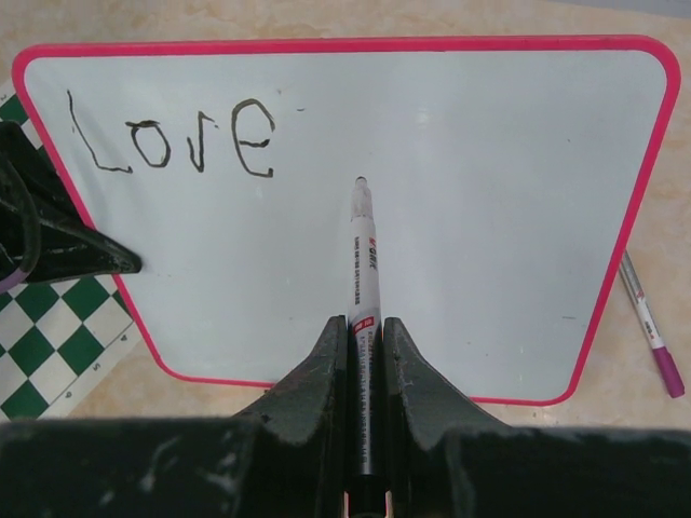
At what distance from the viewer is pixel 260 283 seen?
34.6 centimetres

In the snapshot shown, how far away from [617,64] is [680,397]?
0.989ft

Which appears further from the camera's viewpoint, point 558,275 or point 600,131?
point 558,275

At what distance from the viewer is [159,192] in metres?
0.31

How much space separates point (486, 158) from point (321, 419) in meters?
0.22

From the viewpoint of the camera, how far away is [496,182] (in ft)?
0.88

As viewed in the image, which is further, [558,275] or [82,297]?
[82,297]

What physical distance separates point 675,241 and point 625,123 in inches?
8.94

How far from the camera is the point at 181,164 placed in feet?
0.97

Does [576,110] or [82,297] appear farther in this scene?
[82,297]

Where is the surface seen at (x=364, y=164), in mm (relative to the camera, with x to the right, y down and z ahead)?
(12, -56, 276)

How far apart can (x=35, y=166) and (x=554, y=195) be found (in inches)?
13.32

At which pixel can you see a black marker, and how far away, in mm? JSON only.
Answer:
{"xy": [362, 259], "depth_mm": 150}

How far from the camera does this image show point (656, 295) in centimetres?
38.6

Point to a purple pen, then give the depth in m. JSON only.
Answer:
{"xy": [651, 324], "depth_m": 0.374}

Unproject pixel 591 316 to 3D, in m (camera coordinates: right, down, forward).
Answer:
(0.171, 0.040, 0.310)

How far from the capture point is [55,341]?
478mm

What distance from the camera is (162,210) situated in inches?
12.57

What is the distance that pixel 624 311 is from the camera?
15.30 inches
